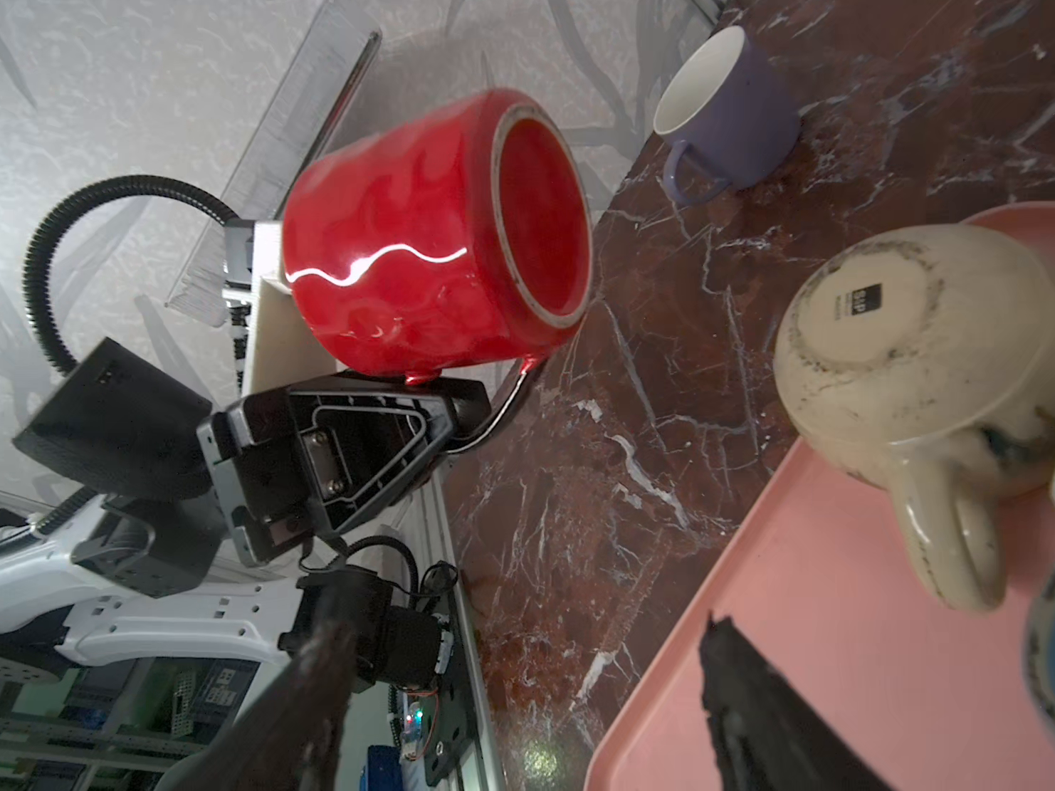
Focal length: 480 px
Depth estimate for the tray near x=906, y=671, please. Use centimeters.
Around 19.7 cm.
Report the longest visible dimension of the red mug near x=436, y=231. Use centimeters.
About 10.6 cm.
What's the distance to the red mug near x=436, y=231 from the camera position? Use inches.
5.4 in, roughly.
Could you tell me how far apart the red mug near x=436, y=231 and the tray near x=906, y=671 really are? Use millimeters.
Just about 246 mm.
